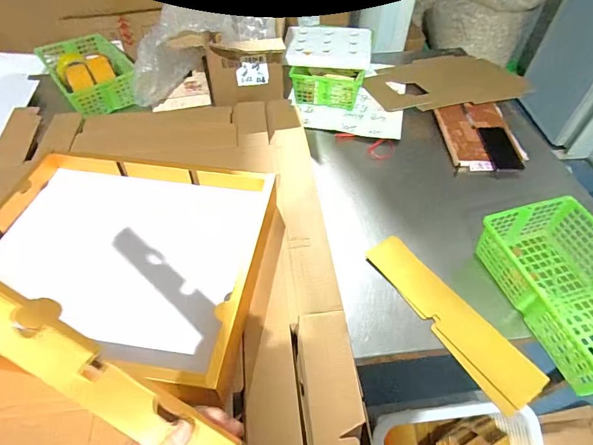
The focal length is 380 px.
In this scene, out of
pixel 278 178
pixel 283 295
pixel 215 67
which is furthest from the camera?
pixel 215 67

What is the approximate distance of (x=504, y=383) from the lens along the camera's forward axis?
63.3 cm

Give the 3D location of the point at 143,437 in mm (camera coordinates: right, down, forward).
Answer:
(-124, 173, 305)

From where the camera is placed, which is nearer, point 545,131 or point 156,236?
point 156,236

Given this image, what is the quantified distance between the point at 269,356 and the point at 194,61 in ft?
3.035

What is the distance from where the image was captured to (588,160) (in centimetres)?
183.9

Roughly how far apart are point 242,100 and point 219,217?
49.3 cm

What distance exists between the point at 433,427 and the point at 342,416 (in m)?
0.583

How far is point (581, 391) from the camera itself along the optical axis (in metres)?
0.626

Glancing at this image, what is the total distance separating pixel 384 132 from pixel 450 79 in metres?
0.310

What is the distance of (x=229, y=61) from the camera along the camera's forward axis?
0.942m

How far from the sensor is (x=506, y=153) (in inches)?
37.41

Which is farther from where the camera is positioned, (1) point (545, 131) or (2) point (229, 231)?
(1) point (545, 131)

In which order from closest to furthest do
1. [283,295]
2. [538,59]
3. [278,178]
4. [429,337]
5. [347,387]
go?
[347,387] < [283,295] < [429,337] < [278,178] < [538,59]

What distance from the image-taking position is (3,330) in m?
0.308

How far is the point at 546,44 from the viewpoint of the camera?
6.568ft

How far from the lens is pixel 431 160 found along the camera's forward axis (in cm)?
97.8

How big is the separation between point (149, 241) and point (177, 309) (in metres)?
0.144

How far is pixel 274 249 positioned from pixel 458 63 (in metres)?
0.940

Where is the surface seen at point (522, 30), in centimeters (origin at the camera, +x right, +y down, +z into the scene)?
(127.6, -109.0, 216.7)

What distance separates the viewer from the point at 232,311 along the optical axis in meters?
0.514

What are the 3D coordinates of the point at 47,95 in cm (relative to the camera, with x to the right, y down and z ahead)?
(-74.6, -38.2, 112.7)

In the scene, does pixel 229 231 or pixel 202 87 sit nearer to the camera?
pixel 229 231
